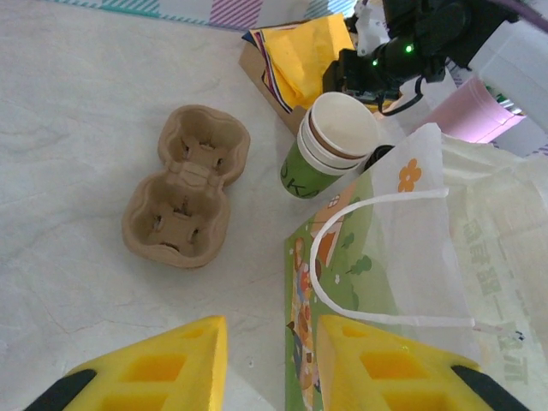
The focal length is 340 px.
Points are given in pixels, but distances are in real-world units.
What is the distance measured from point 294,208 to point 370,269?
235 millimetres

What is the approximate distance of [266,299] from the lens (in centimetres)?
41.1

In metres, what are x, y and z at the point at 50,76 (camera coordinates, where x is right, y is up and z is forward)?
(-0.292, 0.173, 0.444)

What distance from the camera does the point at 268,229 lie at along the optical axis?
45.4 centimetres

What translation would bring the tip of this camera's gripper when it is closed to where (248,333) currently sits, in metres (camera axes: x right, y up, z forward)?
(-0.024, -0.111, 0.294)

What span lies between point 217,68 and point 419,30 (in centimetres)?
31.5

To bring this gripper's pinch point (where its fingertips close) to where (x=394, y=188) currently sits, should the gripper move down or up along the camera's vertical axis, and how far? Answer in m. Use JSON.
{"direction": "up", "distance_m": 0.048}

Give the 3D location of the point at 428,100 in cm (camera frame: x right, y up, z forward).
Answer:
(34.1, 22.7, 71.5)

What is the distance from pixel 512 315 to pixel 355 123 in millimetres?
240

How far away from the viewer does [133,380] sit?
6.6cm

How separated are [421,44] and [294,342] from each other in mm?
358

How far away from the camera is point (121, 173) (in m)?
0.419

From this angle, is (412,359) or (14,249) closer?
(412,359)

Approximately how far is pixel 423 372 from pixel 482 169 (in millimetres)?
280

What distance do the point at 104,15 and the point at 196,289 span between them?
0.451m

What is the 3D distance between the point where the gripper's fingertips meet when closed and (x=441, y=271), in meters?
0.134

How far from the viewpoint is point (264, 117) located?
1.764 ft

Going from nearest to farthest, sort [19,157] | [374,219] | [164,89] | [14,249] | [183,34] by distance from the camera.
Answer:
[374,219], [14,249], [19,157], [164,89], [183,34]

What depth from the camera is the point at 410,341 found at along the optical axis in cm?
7.4

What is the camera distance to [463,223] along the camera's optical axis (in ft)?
1.051

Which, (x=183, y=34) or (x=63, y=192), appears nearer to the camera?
(x=63, y=192)

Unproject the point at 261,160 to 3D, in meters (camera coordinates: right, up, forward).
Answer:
(-0.011, 0.068, 0.499)

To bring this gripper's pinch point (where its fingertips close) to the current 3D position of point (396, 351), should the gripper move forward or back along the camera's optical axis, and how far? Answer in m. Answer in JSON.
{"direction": "back", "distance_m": 0.023}

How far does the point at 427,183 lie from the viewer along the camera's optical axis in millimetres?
212

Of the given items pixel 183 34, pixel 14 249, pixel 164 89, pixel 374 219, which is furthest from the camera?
pixel 183 34

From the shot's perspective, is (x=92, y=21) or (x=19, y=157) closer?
(x=19, y=157)

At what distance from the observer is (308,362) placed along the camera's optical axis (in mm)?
335
